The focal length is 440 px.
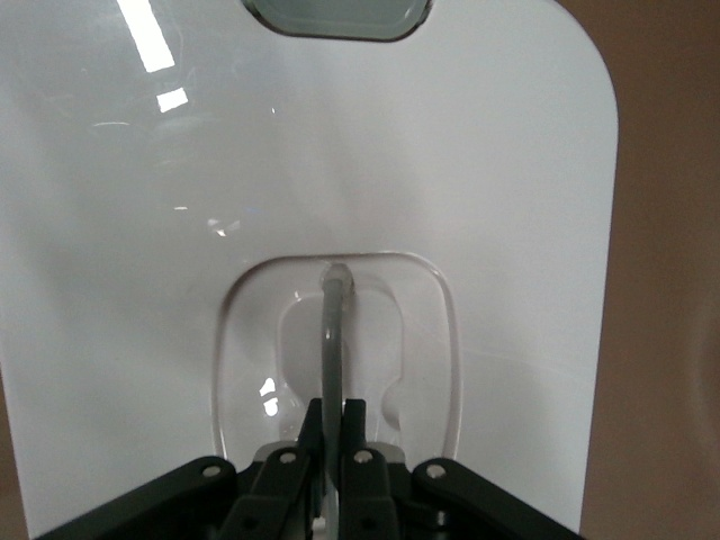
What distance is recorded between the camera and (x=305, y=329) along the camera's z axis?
16.2 centimetres

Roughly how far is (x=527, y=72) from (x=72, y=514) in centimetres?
23.2

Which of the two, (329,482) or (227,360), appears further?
(227,360)

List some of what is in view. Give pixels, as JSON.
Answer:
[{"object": "clear handle", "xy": [333, 326]}]

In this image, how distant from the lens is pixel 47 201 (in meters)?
0.141

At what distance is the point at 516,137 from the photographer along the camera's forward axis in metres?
0.156

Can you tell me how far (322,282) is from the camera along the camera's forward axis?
16.0 cm

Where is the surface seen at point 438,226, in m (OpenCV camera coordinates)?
(0.028, -0.018, 0.162)

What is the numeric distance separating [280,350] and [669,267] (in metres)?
0.483

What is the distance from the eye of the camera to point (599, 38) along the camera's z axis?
419mm

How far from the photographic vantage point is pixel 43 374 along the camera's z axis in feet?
0.500

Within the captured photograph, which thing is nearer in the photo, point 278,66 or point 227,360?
point 278,66

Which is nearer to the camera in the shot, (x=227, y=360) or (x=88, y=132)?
(x=88, y=132)

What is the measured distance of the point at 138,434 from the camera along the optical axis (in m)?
0.164

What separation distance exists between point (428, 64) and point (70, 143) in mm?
120

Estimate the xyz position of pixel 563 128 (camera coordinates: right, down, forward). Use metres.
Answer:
(0.072, -0.053, 0.156)

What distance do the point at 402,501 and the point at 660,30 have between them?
50.6 cm

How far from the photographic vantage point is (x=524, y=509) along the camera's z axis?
9.6 cm
